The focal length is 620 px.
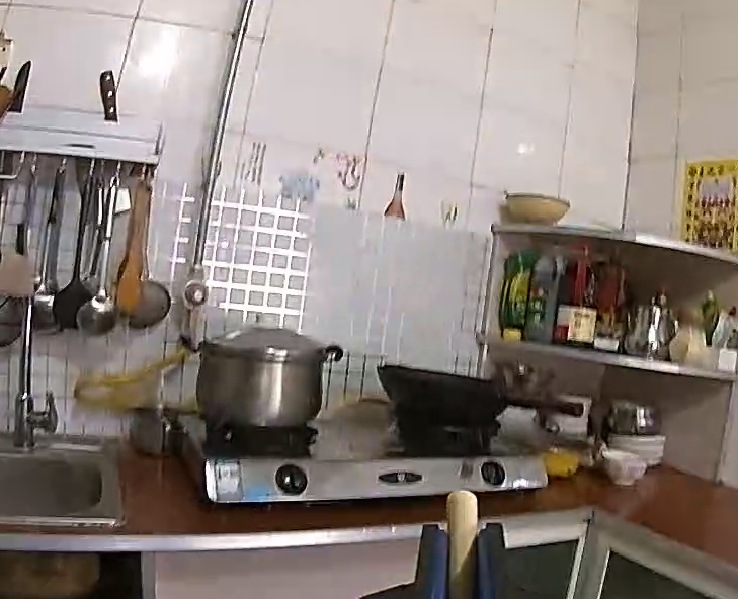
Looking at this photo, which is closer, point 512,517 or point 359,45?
point 512,517

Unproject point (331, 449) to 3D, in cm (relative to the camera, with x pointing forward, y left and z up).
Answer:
(112.3, 7.1, -27.2)

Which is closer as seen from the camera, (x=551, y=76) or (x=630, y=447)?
(x=630, y=447)

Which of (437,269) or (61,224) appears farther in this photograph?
(437,269)

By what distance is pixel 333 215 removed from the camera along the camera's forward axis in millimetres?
1567

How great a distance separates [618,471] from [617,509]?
0.258 meters

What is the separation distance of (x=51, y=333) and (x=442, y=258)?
40.30 inches

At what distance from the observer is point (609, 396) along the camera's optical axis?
1894mm

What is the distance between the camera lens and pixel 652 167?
1.890 m

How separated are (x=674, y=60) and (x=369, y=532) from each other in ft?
5.913

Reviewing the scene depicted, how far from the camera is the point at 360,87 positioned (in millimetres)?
1584

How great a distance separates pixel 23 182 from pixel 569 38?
165.1cm

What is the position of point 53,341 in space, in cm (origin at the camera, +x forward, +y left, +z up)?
(124.3, 69.3, -6.8)

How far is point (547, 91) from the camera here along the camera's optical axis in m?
1.840

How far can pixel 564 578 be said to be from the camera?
3.901ft

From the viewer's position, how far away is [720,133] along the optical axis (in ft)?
5.405

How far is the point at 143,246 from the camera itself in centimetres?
132.2
